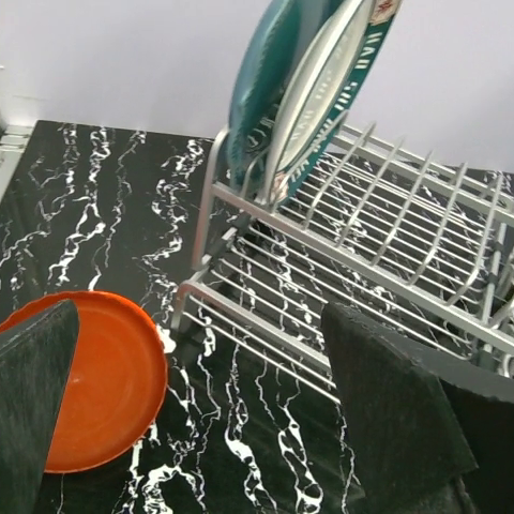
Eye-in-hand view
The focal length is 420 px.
Which way the teal plate at pixel (288, 26) moves to reach the red-orange plate at pixel (115, 393), left or right in the image: left.
Along the image's vertical axis, the red-orange plate at pixel (115, 393) is displaced from the teal plate at pixel (288, 26) in this direction: down.
Pushing the red-orange plate at pixel (115, 393) to the teal plate at pixel (288, 26) moves it, in depth from the camera, closer
